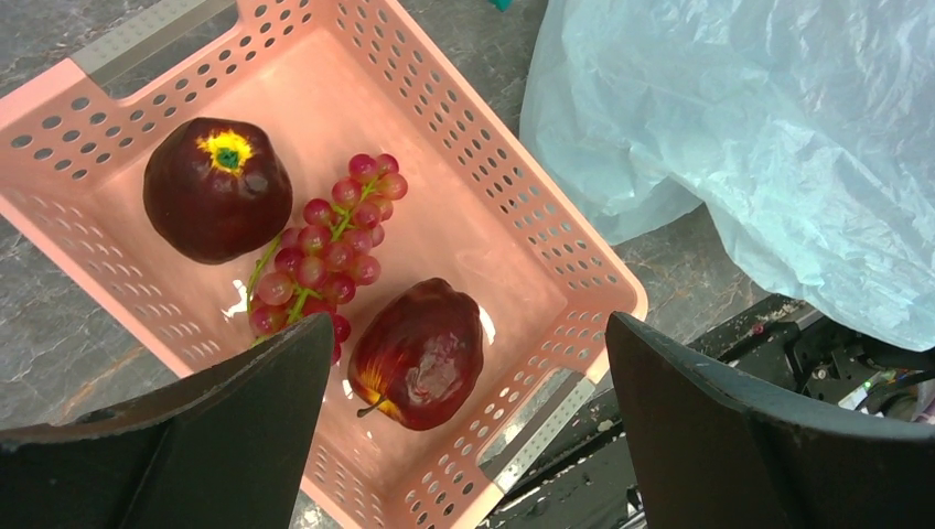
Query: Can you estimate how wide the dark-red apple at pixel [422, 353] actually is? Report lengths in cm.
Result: 7.0
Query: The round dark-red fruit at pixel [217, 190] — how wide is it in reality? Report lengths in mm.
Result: 72
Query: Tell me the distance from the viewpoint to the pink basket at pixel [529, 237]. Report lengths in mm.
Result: 332
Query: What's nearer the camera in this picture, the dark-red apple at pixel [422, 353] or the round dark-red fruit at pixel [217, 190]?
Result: round dark-red fruit
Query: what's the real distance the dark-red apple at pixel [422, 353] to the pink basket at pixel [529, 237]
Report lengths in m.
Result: 0.117
